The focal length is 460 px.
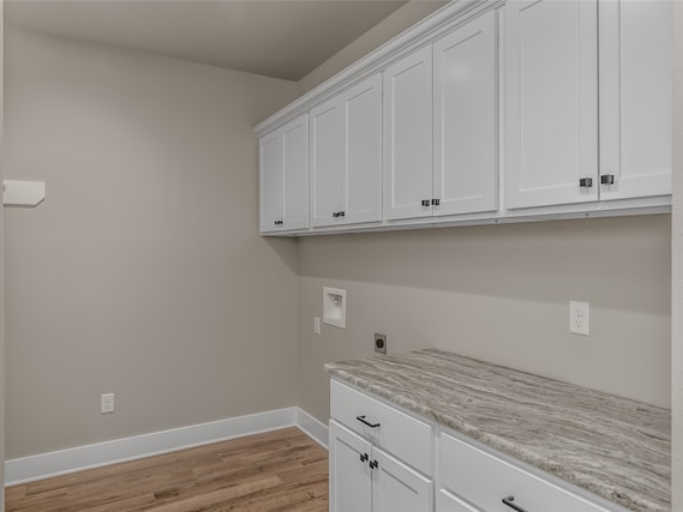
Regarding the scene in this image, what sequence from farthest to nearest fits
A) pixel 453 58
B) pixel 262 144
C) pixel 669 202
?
pixel 262 144, pixel 453 58, pixel 669 202

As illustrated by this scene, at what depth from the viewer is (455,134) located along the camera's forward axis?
5.84ft

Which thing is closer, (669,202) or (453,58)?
(669,202)

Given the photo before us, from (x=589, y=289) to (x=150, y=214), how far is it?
8.67ft

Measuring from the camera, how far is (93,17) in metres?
2.59

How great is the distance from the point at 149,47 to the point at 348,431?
106 inches

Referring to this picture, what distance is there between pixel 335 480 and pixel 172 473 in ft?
4.63

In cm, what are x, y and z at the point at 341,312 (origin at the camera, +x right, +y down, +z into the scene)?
(0, 38, 309)

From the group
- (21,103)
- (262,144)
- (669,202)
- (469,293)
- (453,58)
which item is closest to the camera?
(669,202)

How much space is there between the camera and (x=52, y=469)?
2797mm

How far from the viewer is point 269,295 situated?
354 cm

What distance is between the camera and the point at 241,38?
9.46ft

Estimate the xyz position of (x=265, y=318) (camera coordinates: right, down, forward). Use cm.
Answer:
(-58, 48, 352)

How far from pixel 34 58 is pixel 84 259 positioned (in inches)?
49.2

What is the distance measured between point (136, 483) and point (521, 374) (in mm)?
2289

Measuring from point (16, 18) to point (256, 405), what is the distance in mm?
2915

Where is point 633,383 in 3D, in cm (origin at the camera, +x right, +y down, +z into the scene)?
(93, 41, 149)

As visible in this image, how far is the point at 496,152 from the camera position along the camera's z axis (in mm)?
1611

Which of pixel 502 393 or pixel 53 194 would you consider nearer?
pixel 502 393

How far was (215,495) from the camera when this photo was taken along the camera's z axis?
257 cm

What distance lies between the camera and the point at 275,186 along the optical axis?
3234mm

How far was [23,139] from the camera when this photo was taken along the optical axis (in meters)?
2.71

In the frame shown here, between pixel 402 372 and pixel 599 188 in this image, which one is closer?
pixel 599 188
